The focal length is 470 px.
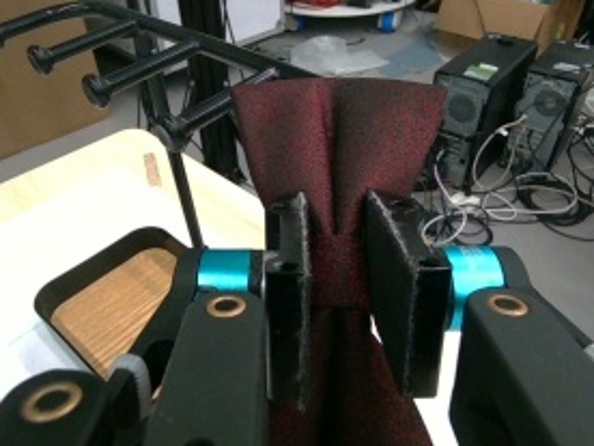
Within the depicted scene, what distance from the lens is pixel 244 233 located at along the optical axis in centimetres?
40.2

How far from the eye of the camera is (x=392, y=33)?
2.701 m

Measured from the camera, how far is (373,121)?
11.2cm

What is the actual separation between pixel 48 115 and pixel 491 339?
197.9cm

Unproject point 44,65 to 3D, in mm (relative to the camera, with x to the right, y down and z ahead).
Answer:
(-104, -65, 188)

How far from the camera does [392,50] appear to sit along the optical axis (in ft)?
8.208

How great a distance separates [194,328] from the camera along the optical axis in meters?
0.063

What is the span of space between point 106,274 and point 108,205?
3.99 inches

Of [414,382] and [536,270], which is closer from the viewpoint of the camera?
[414,382]

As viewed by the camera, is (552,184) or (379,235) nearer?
(379,235)

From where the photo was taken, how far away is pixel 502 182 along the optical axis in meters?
1.522

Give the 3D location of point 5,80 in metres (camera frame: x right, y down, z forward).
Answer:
(-1.006, -0.490, 1.573)

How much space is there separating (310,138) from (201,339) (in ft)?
0.211

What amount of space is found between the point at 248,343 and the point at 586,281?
1408 mm

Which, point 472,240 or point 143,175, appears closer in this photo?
point 143,175

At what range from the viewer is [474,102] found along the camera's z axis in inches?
52.50

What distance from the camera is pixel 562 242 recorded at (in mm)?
1346
